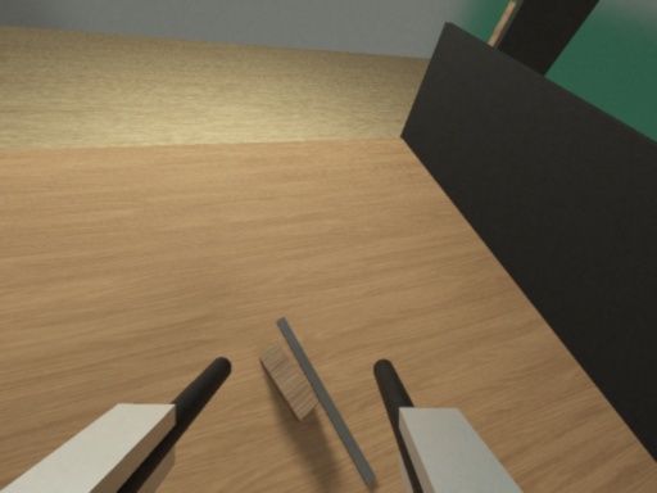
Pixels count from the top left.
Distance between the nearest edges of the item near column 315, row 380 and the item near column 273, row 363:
1.0 cm
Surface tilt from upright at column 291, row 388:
90°
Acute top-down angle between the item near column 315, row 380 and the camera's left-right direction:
56°
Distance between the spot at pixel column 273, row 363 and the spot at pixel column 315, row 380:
8.4 cm
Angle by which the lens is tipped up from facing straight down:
38°
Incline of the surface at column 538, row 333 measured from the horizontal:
0°
